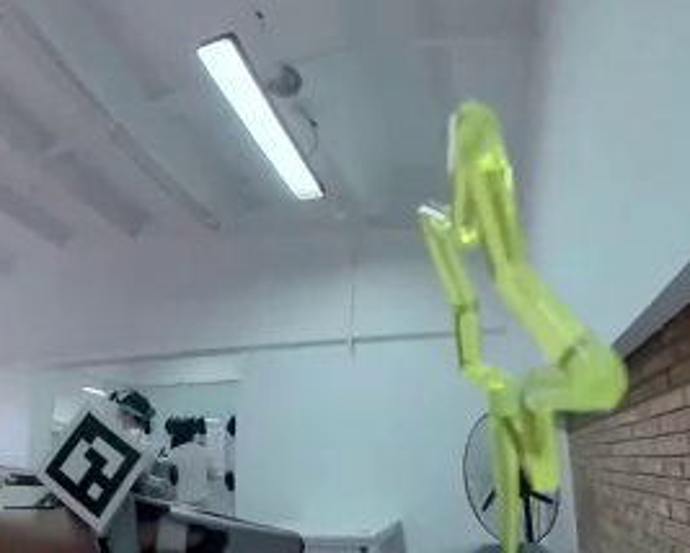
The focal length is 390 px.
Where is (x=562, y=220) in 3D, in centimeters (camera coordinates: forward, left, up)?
(137.9, -81.7, 25.1)

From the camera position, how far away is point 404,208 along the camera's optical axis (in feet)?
10.865

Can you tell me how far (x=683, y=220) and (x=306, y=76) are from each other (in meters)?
2.293

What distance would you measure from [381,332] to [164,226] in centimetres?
276.8

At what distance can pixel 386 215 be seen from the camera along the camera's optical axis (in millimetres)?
3430

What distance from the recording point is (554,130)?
1433 millimetres

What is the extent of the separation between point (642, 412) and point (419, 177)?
7.865 feet

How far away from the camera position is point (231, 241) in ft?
13.480

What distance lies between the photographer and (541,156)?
1.794 m

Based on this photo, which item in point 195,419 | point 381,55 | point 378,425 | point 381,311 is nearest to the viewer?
point 381,55

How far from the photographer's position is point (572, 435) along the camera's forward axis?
1929 millimetres

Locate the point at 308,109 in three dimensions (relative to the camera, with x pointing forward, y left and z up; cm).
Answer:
(257.5, 26.4, 103.6)

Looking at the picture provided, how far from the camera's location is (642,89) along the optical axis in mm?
576

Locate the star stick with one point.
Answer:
(520, 391)

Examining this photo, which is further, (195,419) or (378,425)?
(195,419)

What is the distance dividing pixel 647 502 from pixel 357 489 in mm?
2225

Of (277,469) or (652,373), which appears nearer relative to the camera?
(652,373)

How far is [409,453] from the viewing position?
8.569ft
